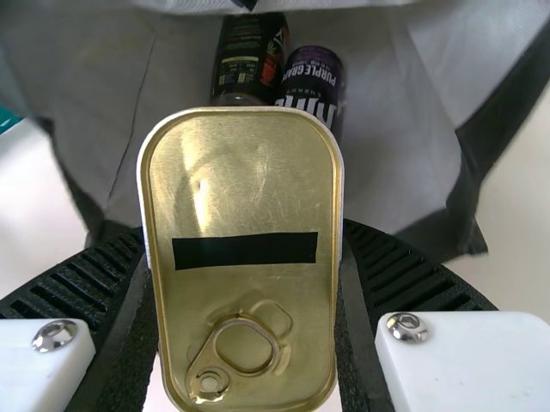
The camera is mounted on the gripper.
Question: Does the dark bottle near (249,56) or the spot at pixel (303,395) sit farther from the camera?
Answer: The dark bottle near (249,56)

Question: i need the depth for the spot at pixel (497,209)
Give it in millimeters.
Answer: 269 mm

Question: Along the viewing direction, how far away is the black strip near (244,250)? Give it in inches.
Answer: 3.7 in

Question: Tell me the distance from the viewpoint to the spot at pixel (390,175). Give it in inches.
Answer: 11.4 in

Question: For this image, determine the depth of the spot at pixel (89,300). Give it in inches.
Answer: 3.1 in

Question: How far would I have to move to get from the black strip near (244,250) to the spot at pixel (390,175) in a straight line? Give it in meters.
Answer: 0.226 m

